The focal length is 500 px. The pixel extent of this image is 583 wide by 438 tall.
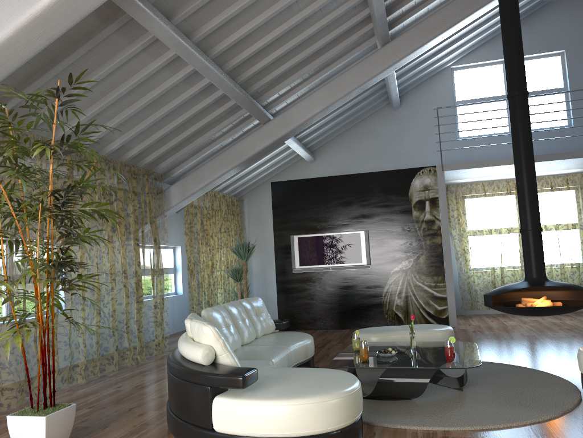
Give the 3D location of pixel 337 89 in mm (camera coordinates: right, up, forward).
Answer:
(646, 1818, 7118)

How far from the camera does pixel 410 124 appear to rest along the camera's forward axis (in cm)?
1007

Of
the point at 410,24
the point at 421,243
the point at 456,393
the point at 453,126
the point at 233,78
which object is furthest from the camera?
the point at 453,126

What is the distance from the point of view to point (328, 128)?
32.3ft

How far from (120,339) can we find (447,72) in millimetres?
8328

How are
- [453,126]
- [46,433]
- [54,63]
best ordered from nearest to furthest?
[46,433], [54,63], [453,126]

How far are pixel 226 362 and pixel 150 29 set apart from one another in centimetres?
285

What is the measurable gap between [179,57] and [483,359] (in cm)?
459

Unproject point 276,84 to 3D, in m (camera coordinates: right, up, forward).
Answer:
(-0.20, 1.87, 7.06)

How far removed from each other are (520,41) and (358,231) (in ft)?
12.2

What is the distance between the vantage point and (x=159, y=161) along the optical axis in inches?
291

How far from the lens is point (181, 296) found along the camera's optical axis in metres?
9.63

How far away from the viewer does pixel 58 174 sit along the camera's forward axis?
150 inches

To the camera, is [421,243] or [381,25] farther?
[421,243]

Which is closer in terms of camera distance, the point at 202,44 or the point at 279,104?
the point at 202,44

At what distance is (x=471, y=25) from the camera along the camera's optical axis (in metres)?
8.60

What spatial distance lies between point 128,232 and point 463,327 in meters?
6.89

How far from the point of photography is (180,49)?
4.77m

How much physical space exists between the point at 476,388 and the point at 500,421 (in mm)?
878

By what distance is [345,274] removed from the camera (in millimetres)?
8510

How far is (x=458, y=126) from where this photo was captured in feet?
32.6

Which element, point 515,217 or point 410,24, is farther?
point 515,217

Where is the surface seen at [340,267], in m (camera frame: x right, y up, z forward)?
(0.82, -0.81, 8.50)
